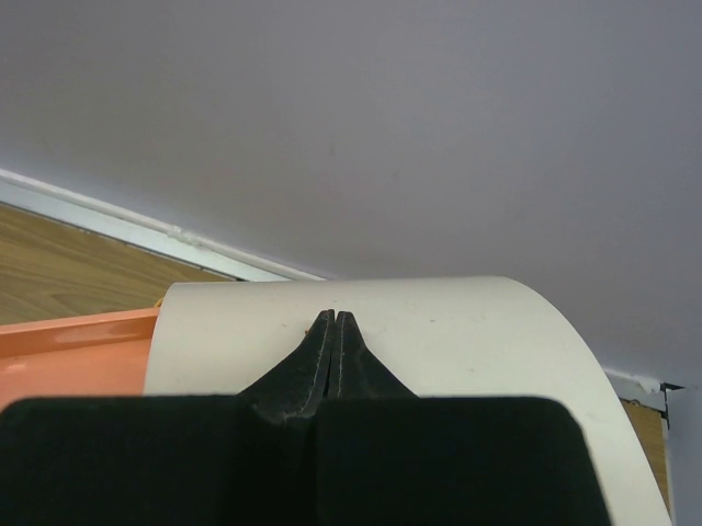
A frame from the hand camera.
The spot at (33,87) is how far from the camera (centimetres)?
30.3 centimetres

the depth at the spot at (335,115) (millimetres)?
262 millimetres

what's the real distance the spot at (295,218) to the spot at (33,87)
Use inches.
8.2 inches

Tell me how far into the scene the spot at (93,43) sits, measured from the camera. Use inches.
10.1 inches

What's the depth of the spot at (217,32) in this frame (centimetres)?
23.1 centimetres

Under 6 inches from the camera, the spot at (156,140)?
no

